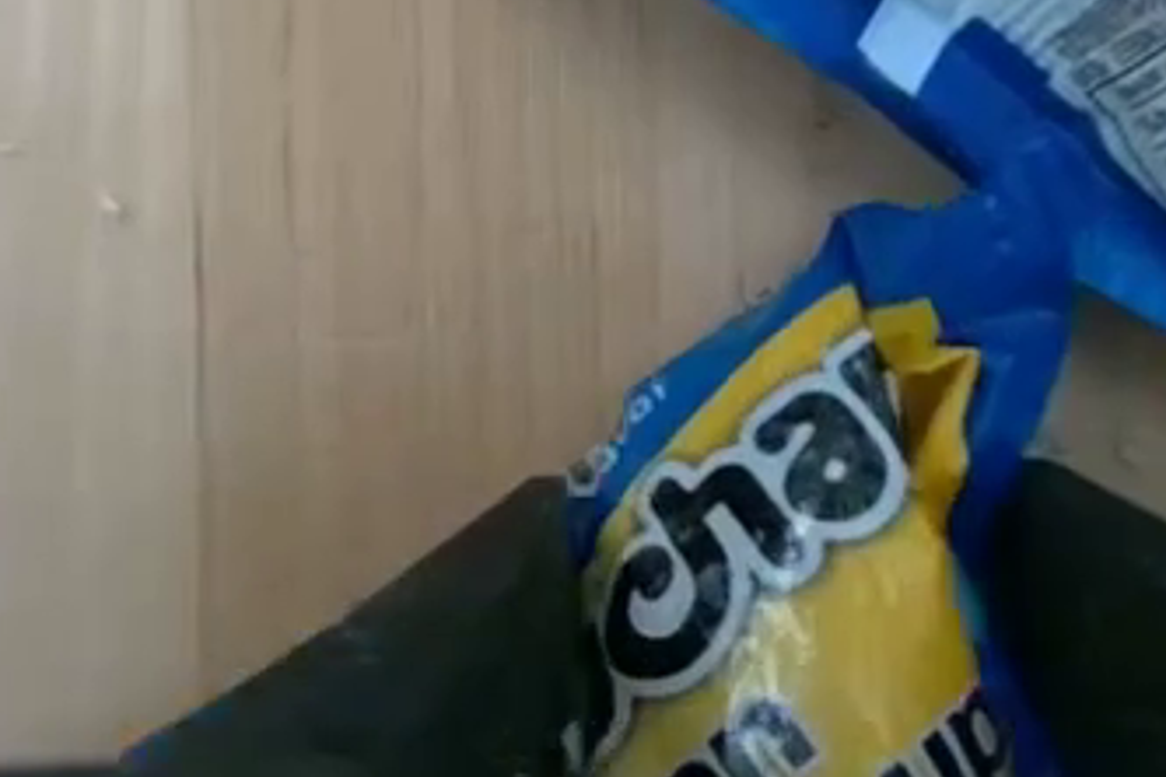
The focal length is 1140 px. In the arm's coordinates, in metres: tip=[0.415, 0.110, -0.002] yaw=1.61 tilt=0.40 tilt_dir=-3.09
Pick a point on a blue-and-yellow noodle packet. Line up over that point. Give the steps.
Blue-and-yellow noodle packet: at (782, 631)
Spot straight below the gripper: (785, 537)
Gap right in the image ~ -0.002 m
Gap up in the image ~ -0.004 m
Image right, in the arm's axes = (cos(yaw), sin(yaw)) = (cos(1.61), sin(1.61)) = (-0.039, 0.999)
Image up, in the arm's axes = (-sin(yaw), cos(yaw)) = (-0.999, -0.039)
Move = gap right * image right + gap up * image up = -0.002 * (-0.039, 0.999) + (-0.004) * (-0.999, -0.039) = (0.004, -0.002) m
New position = tip + move = (0.415, 0.110) + (0.004, -0.002) = (0.419, 0.108) m
Distance to move = sqrt(0.004**2 + (-0.002)**2) = 0.004 m
Lined up before the move (within 0.02 m)? 0.004 < 0.02, so yes
